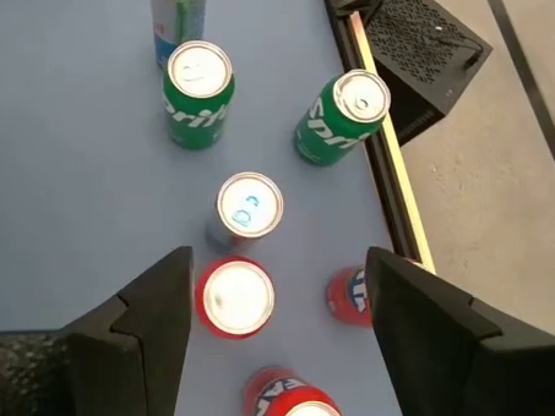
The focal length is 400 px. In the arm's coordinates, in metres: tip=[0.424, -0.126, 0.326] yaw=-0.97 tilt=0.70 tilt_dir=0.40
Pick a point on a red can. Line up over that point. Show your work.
Red can: pixel (235, 296)
Where the gripper would land: (216, 306)
Error right in the image: about 0.015 m
Error up in the image: about 0.007 m
Image right, in the arm's axes = (cos(yaw), sin(yaw)) = (cos(-0.97), sin(-0.97)) = (0.565, -0.825)
Image up, in the arm's axes = (-sin(yaw), cos(yaw)) = (0.825, 0.565)
Move = error right * image right + error up * image up = 0.015 * (0.565, -0.825) + 0.007 * (0.825, 0.565) = (0.014, -0.008) m
Goal = tip + move = (0.424, -0.126) + (0.014, -0.008) = (0.438, -0.134) m
Distance to move = sqrt(0.014^2 + (-0.008)^2) = 0.016 m
Lined up before moving (within 0.02 m)? 0.016 < 0.02, so yes
